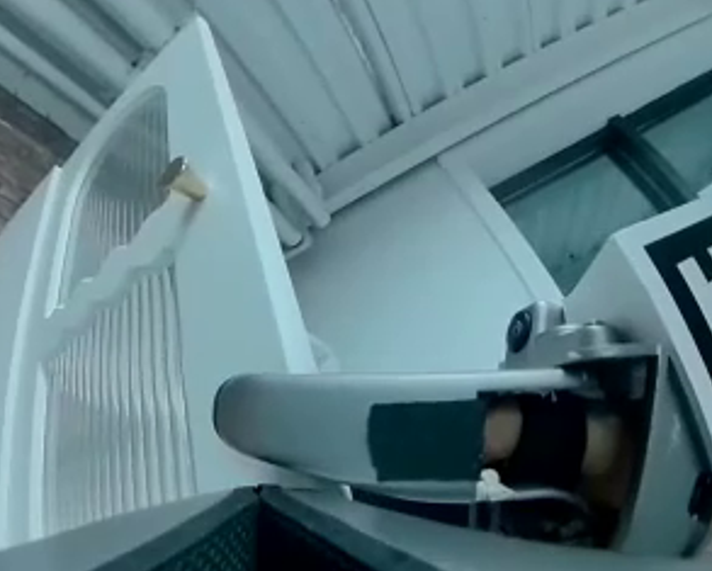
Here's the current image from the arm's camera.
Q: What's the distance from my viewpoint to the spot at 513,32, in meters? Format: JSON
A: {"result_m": 1.611}
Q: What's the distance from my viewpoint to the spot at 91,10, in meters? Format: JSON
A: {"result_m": 0.714}
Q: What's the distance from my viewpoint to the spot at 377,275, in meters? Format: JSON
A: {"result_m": 1.683}
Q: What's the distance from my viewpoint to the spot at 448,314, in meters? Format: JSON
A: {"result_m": 1.497}
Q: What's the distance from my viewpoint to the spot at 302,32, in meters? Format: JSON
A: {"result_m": 1.311}
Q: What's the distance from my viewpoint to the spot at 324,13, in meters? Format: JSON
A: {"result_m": 1.281}
